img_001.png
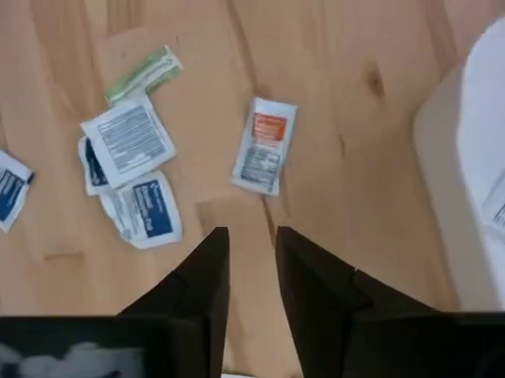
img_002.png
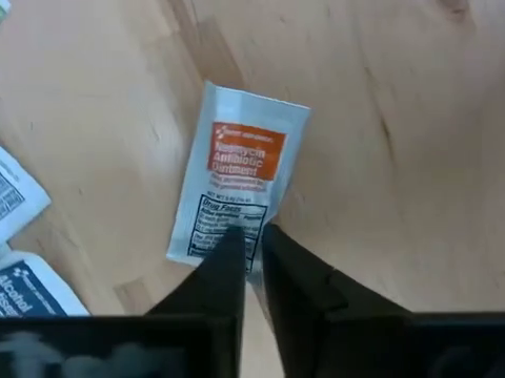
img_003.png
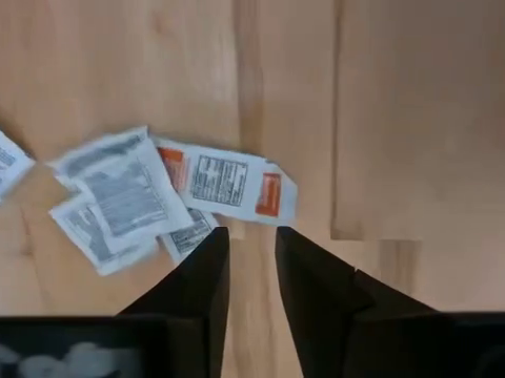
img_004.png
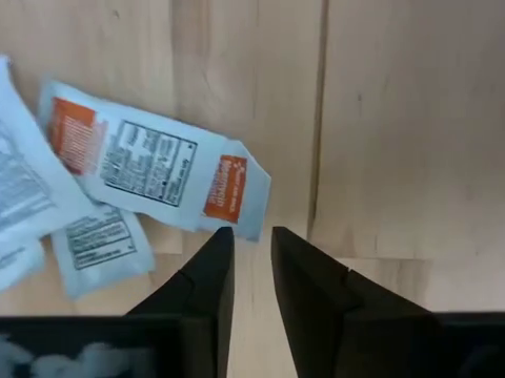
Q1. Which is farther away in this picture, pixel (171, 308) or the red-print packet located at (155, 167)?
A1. The red-print packet located at (155, 167).

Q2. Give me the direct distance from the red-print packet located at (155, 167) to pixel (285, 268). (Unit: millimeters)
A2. Around 52 millimetres.

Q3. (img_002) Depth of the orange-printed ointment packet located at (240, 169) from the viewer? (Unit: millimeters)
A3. Around 88 millimetres.

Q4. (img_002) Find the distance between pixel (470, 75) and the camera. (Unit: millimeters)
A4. Around 89 millimetres.

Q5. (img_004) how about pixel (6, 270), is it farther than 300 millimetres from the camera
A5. Nope.

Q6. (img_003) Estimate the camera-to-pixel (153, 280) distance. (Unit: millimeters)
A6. Around 199 millimetres.

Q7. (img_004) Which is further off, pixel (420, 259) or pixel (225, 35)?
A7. Pixel (420, 259).

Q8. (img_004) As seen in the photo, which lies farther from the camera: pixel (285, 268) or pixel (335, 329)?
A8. Pixel (285, 268).

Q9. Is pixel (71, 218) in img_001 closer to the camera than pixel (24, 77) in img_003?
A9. Nope.

